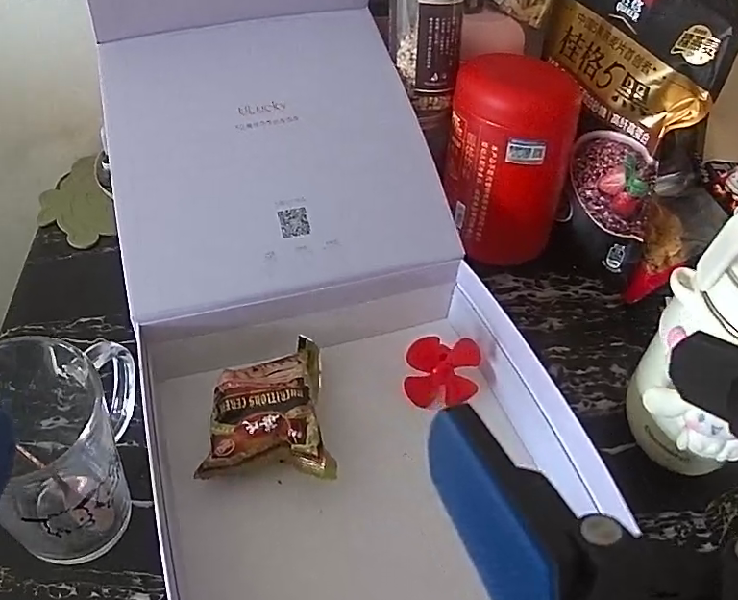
Q: What's the camera's distance to the surface at (596,58)?
A: I'd estimate 17.5 inches.
Q: How far away does the surface at (524,216) sit from the point where this was shot?
A: It's 18.0 inches away.
Q: Guess how far the surface at (335,185) is from the lens.
A: The camera is 15.6 inches from the surface at (335,185).
Q: the surface at (242,561) vs the surface at (478,167), which is further away
A: The surface at (478,167) is further away.
